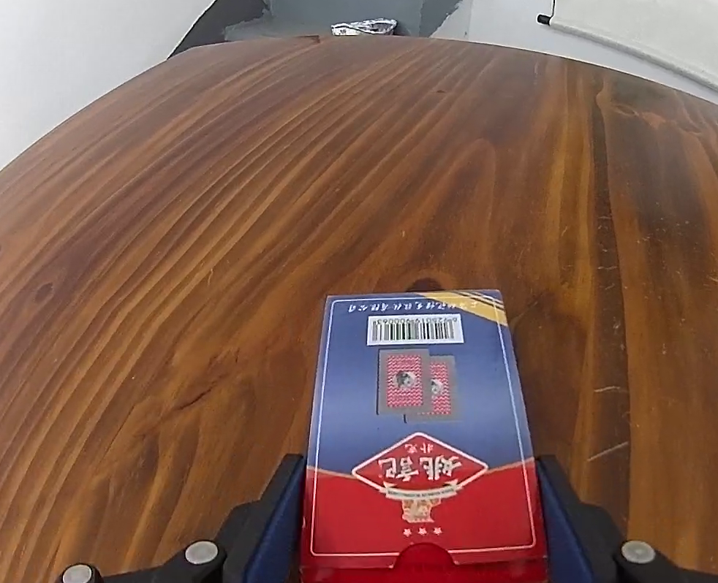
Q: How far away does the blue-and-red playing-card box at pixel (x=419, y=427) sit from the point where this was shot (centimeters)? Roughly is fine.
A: 11
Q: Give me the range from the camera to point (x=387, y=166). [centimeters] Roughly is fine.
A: 23
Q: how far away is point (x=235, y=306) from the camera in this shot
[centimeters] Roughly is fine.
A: 16
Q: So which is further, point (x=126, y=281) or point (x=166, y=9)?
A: point (x=166, y=9)
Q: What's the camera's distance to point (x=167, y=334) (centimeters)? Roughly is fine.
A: 16
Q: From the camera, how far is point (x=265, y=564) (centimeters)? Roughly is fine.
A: 7
